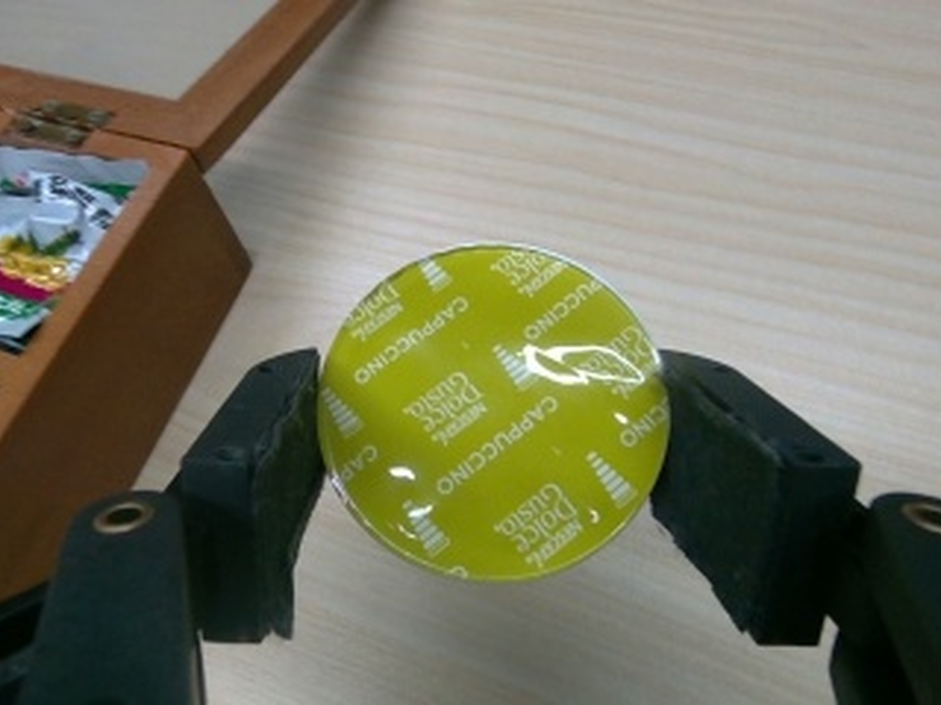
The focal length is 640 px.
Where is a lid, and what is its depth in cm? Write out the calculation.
Location: (492, 403)
Edges: (320, 435), (665, 392)
Apparent size = sqrt((665 - 320)^2 + (435 - 392)^2) = 348 px
Actual size ≈ 4.5 cm
Depth = focal length * actual size / apparent size = 640 * 4.5 / 348 = 8.3 cm
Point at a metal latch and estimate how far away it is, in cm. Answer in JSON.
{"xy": [60, 121], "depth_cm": 17.1}
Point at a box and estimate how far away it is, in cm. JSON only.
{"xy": [54, 450], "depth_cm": 14.5}
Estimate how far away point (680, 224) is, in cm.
19.9
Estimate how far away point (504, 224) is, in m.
0.21
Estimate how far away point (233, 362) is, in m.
0.19
